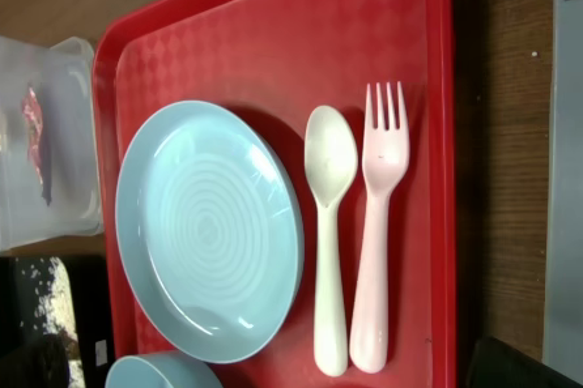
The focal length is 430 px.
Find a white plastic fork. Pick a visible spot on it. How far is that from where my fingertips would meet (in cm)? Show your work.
Where the fingertips would meet: at (268, 357), depth ≈ 9.5 cm
White plastic fork: at (384, 161), depth ≈ 21.8 cm
Ahead = object depth - fingertip depth = 21.8 - 9.5 = 12.3 cm
Right of the fingertips ≈ 6.0 cm
Down from the fingertips ≈ -5.6 cm
Total distance = √(ahead² + right² + down²) = √(12.3² + 6.0² + (-5.6)²) = 14.8 cm
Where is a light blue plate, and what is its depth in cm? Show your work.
Location: (208, 207)
Opposite edges: (209, 103), (209, 361)
Apparent size = 361 - 103 = 258 px
Actual size ≈ 18.0 cm
Distance = focal length × actual size / apparent size = 430 × 18.0 / 258 = 30.0 cm
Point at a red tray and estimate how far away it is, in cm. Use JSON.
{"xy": [268, 43], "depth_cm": 26.5}
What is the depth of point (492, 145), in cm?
19.7
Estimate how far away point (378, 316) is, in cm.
22.9
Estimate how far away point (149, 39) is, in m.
0.34
